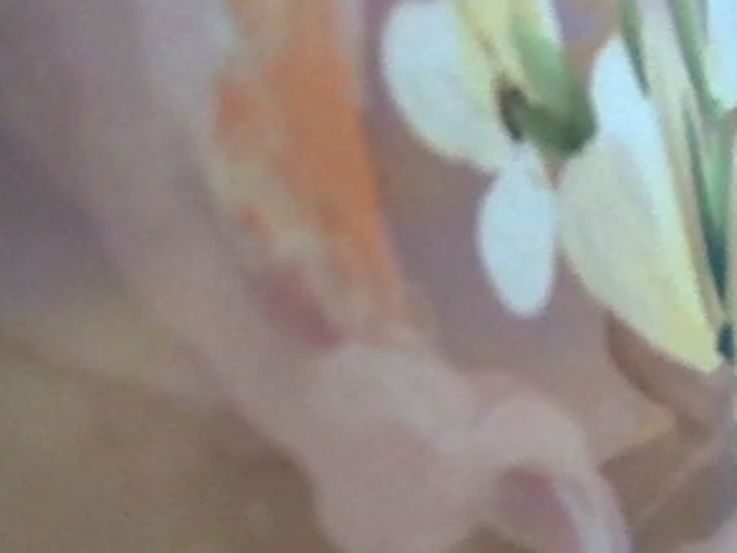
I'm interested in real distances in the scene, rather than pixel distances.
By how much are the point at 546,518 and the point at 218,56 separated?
3.0cm

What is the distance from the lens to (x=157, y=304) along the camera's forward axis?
4.0cm

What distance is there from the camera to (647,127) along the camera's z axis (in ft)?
0.21

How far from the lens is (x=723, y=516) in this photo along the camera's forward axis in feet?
0.22

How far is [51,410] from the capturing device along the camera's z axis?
0.123ft

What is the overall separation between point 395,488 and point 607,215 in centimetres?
2.3

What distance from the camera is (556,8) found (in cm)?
5.7

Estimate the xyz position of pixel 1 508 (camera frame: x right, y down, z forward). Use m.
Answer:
(-0.014, 0.009, 0.036)

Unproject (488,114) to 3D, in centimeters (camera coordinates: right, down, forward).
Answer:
(0.6, -0.9, 5.4)

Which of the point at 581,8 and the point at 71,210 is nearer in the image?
the point at 71,210

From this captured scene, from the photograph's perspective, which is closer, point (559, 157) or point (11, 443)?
point (11, 443)

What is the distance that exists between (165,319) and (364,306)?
0.43 inches

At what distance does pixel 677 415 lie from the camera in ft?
0.21

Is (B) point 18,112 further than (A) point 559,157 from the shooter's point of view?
No

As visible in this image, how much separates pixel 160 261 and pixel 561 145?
0.03m

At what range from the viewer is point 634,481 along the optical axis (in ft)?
0.20

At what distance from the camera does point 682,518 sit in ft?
0.21

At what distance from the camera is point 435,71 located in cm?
5.1

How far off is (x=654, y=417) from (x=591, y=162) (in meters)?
0.02

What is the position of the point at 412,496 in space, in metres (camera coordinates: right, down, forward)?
(0.002, 0.011, 0.049)
